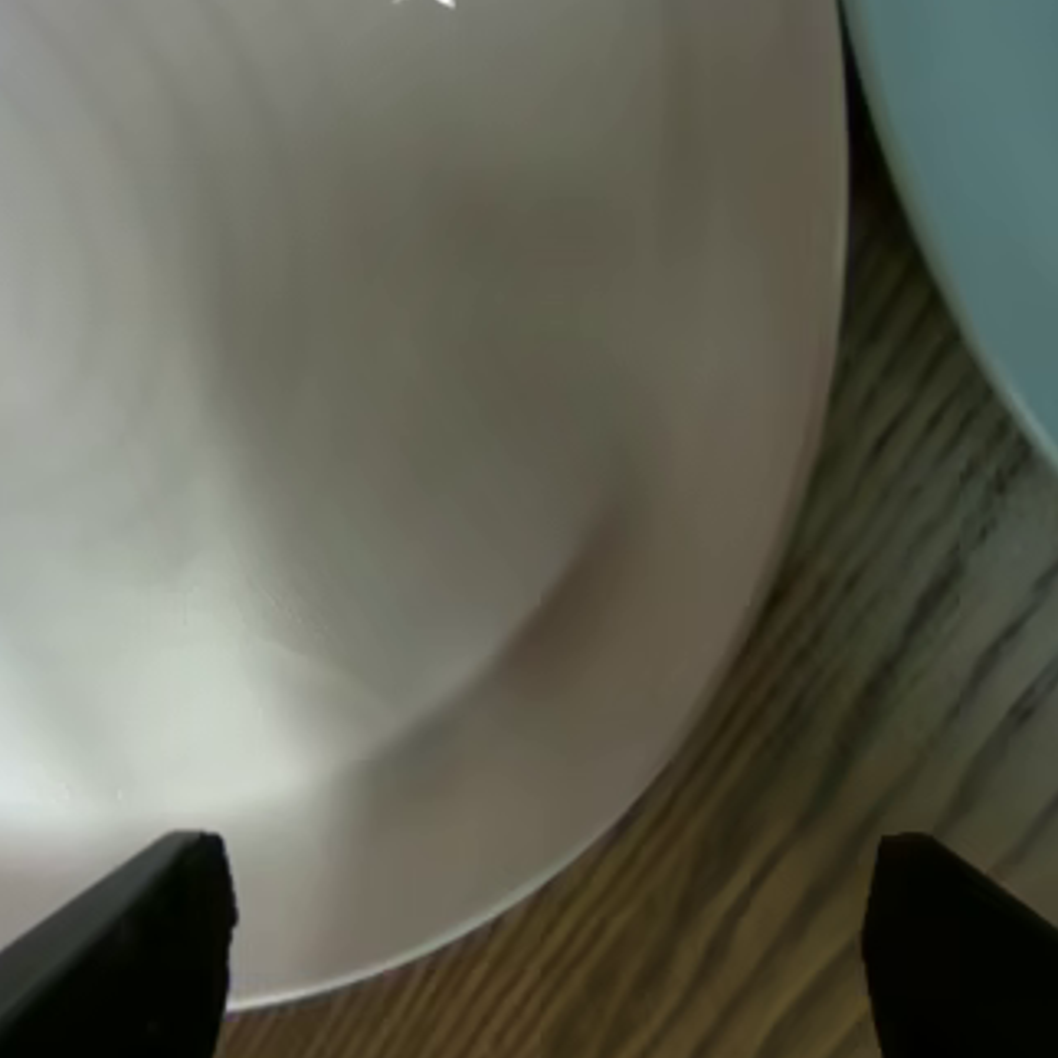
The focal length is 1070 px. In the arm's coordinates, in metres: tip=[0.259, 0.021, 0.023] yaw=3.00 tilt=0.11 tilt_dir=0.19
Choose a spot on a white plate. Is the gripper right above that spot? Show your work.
White plate: at (165, 302)
Spot straight below the gripper: (560, 685)
Offset right in the picture ~ -0.042 m
Offset up in the picture ~ 0.044 m
Picture right, in the arm's axes = (cos(yaw), sin(yaw)) = (cos(3.00), sin(3.00)) = (-0.990, 0.141)
Picture up, in the arm's axes = (-sin(yaw), cos(yaw)) = (-0.141, -0.990)
Move = offset right * picture right + offset up * picture up = -0.042 * (-0.990, 0.141) + 0.044 * (-0.141, -0.990) = (0.035, -0.049) m
Goal = tip + move = (0.259, 0.021) + (0.035, -0.049) = (0.294, -0.028) m
Length of the move = sqrt(0.035**2 + (-0.049)**2) = 0.060 m
Lined up (within 0.02 m)? 0.060 >= 0.02, so no
